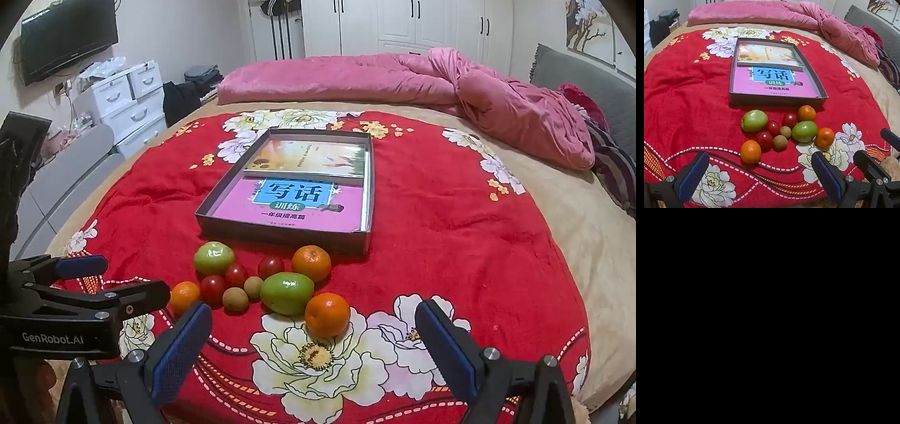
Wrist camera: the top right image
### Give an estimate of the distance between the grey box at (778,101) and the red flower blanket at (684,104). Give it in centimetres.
approximately 20.5 centimetres

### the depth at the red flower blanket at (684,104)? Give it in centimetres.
approximately 21.7 centimetres

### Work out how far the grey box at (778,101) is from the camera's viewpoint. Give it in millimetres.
approximately 257 millimetres

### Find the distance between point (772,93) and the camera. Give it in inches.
approximately 11.2 inches

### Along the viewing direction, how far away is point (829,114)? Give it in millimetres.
approximately 286 millimetres

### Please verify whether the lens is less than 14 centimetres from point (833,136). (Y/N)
N

